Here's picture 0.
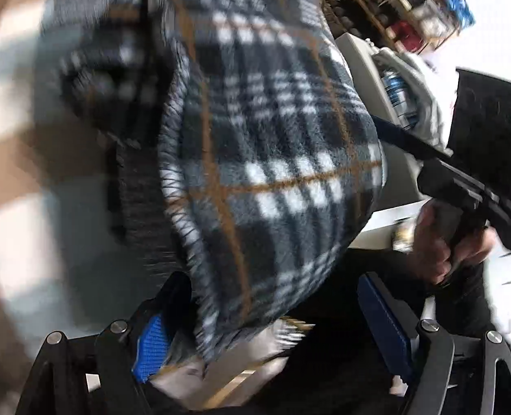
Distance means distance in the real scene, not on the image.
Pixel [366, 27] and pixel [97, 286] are 1.623 meters apart.
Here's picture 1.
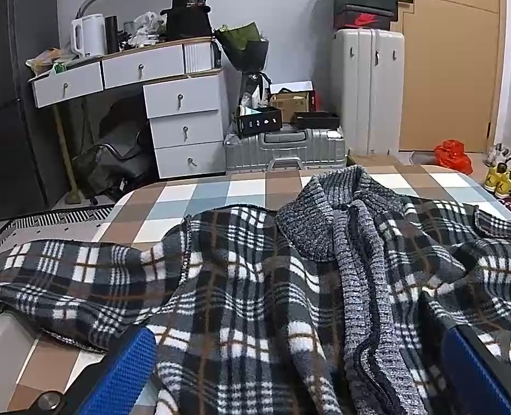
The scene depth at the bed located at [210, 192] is 0.565 meters.
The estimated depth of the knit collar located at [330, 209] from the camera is 0.412 meters.
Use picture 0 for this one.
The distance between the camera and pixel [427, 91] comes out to 0.414 meters.
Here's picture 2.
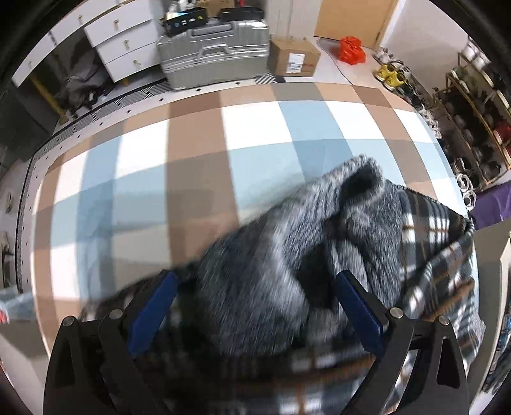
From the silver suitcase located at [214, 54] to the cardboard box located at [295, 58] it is 0.360 meters.
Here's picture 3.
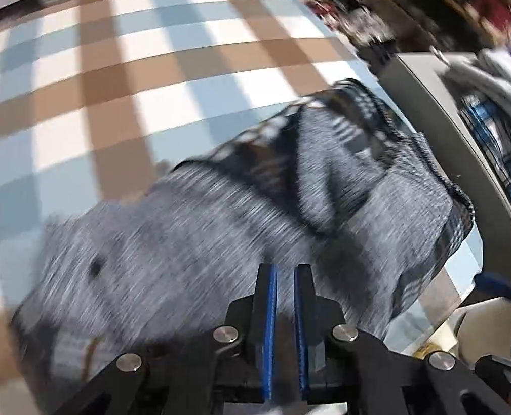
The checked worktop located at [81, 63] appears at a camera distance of 0.307 meters.
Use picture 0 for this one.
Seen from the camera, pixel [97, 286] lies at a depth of 0.141 meters.
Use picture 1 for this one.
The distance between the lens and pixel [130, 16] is 1.502 meters.
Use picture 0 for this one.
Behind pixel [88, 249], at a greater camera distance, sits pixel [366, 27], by 0.929 meters.
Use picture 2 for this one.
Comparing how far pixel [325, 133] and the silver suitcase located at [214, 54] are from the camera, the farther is the silver suitcase located at [214, 54].
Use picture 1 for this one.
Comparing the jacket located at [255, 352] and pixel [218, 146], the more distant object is pixel [218, 146].
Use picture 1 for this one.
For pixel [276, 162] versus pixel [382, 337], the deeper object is pixel [276, 162].
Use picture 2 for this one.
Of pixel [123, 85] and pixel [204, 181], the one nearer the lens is pixel [204, 181].
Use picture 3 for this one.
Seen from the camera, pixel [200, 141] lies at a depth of 0.297 meters.
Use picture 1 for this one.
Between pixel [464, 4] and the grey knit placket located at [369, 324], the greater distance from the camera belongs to pixel [464, 4].
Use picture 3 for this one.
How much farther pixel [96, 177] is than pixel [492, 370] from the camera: 0.129 meters.
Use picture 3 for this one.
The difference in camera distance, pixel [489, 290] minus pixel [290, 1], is -0.249 meters.
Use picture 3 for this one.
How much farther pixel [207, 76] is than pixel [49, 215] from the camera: 0.104 meters.
